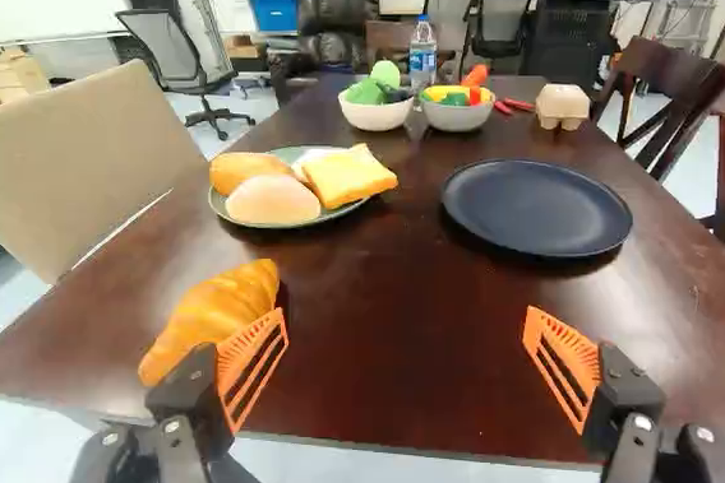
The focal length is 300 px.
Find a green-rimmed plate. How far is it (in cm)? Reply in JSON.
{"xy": [291, 223], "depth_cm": 39.0}
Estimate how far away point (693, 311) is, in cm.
30.5
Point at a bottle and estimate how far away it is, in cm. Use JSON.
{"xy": [423, 54], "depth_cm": 70.0}
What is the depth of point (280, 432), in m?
0.223
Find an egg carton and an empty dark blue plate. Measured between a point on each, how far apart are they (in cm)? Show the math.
Egg carton: at (562, 105), depth ≈ 66.2 cm
Empty dark blue plate: at (538, 207), depth ≈ 44.1 cm
Gap across the image ≈ 29.9 cm
Depth gap = 66.2 - 44.1 = 22.1 cm
Straight-line distance = √(gap across the image² + depth gap²) = √(29.9² + 22.1²) = 37.2 cm
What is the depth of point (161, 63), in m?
2.215
